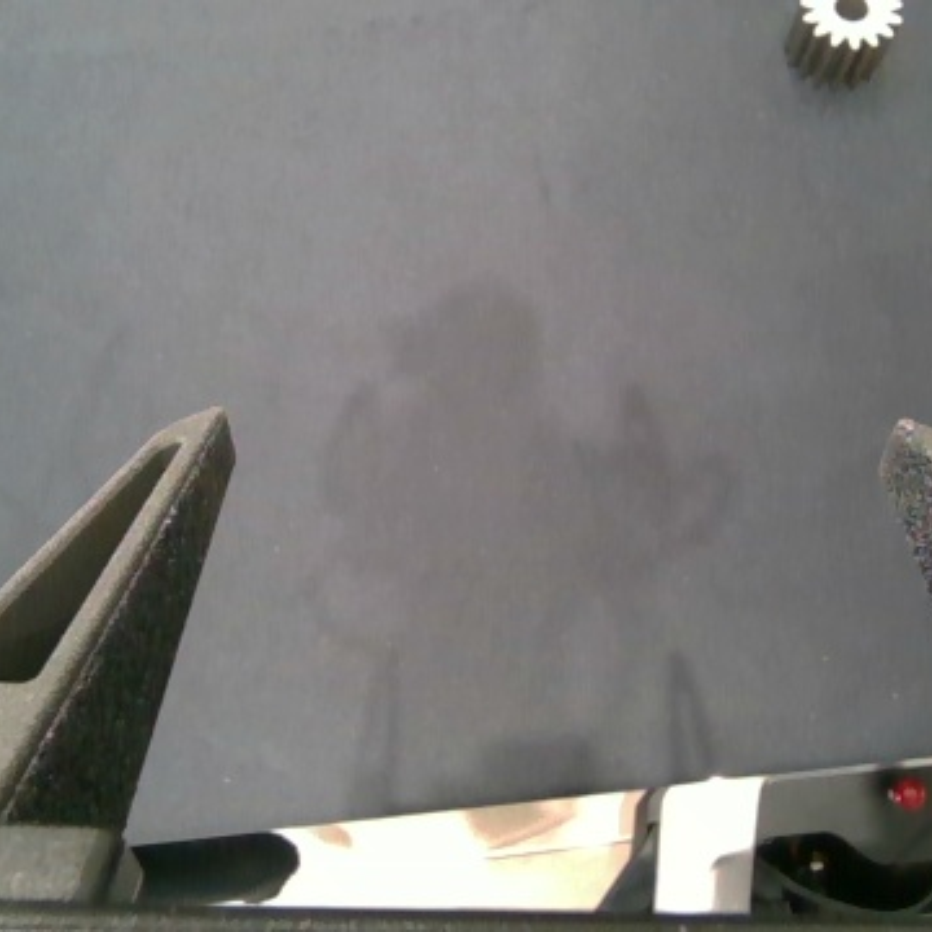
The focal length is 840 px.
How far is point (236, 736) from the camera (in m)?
0.315
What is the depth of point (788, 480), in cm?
33.3
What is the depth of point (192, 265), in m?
0.369
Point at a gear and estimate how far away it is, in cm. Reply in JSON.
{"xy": [837, 47], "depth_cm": 35.9}
